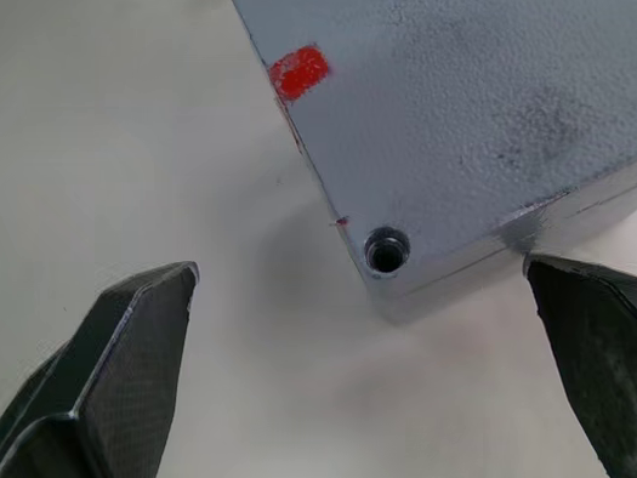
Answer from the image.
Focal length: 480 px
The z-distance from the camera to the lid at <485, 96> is 89 mm.
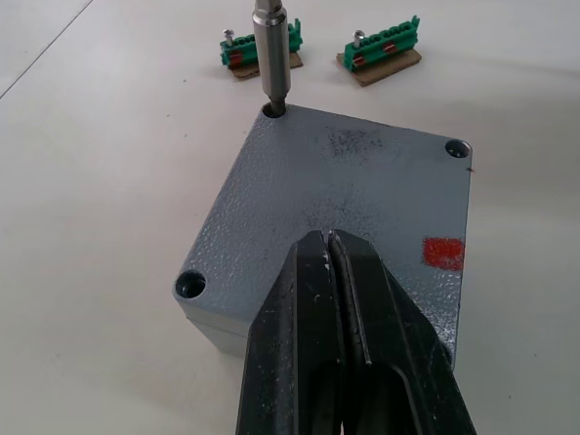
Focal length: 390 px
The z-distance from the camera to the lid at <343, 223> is 102 mm.
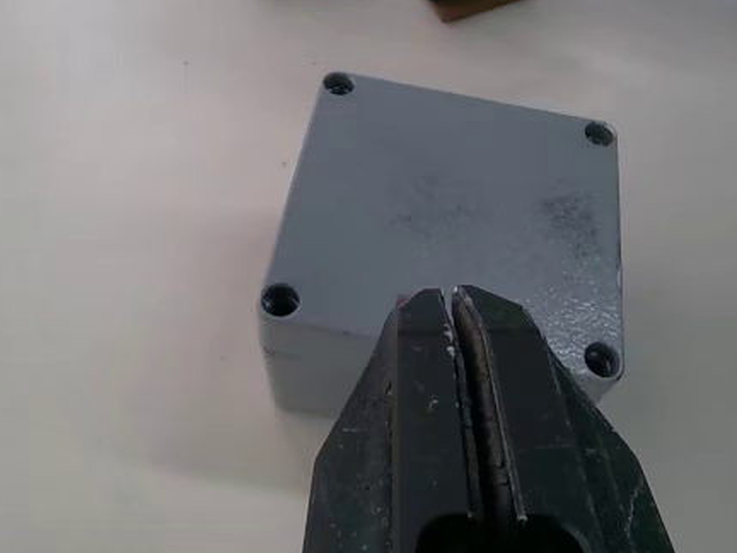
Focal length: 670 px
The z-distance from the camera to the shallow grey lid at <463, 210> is 141 mm.
